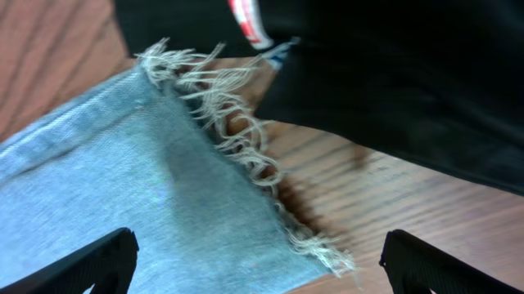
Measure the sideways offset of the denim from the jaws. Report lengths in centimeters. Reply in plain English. 7.4 cm left, more or less.
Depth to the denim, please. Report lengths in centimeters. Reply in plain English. About 13.6 cm from the camera.
